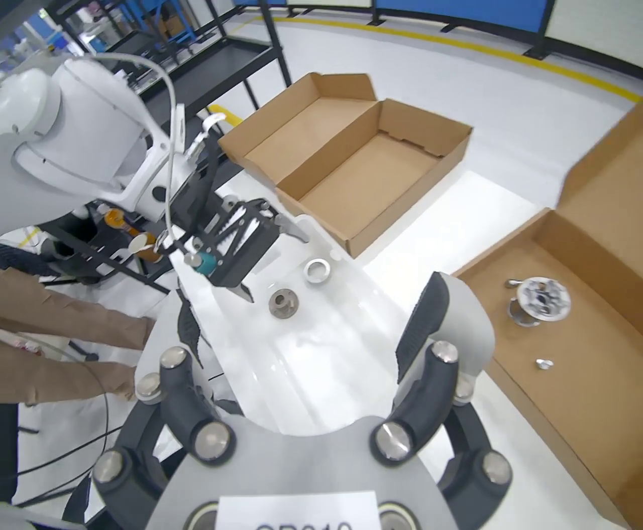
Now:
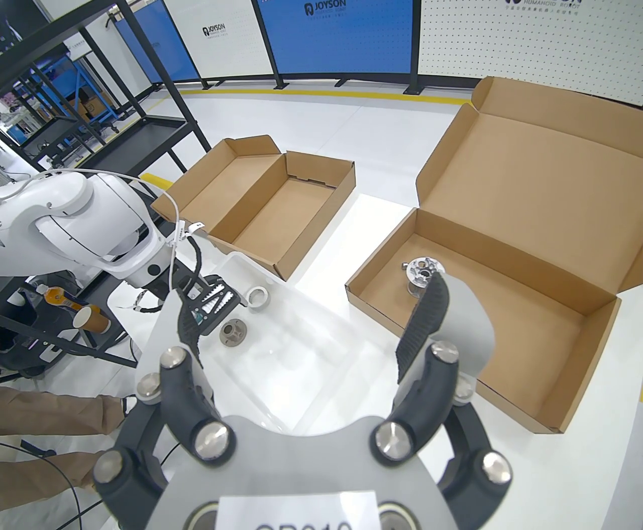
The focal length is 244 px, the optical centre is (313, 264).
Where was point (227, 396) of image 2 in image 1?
[268, 368]
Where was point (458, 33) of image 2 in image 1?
out of view
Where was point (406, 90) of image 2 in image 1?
[527, 51]
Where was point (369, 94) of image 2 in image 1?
[479, 47]
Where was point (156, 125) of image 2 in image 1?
[237, 48]
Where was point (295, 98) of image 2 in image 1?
[391, 38]
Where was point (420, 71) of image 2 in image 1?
[549, 33]
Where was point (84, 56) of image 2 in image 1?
out of view
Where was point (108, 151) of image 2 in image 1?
[180, 72]
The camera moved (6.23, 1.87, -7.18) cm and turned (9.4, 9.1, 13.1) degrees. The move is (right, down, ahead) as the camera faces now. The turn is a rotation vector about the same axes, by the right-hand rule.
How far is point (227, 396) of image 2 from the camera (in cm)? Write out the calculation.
Match in image 1: (268, 368)
Lens distortion: small
Without the rotation = (268, 368) rotated by (-9.4, -9.1, -13.1) degrees = (254, 438)
Parallax in y = 438 − 396 = 42 px
Pixels from centre = 438 − 264 = 174 px
Depth = (focal length × move down − pixels from centre × move ahead) ÷ parallax = (244 × 1.87 − 174 × (-7.18)) ÷ 42 = (456.28 − (-1249.32)) ÷ 42 = 1705.6 ÷ 42 = 40.6 cm
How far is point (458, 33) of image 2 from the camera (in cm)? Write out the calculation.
Match in image 1: out of view, so can't triangulate
Depth ≈ 127.4 cm
